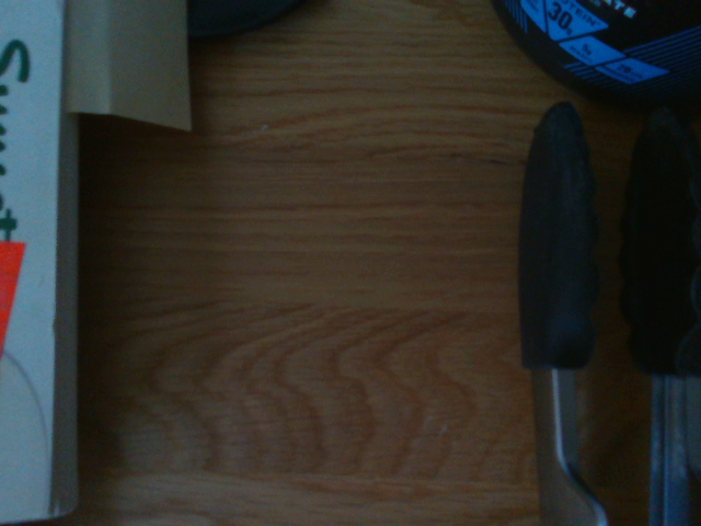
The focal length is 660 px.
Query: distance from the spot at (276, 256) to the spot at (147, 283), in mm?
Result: About 40 mm
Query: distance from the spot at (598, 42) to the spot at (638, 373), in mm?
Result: About 97 mm
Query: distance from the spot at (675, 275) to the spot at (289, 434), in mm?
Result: About 115 mm
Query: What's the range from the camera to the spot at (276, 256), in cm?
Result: About 20.5 cm
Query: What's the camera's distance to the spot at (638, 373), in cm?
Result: About 20.1 cm
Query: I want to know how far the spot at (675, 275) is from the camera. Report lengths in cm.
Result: About 17.8 cm
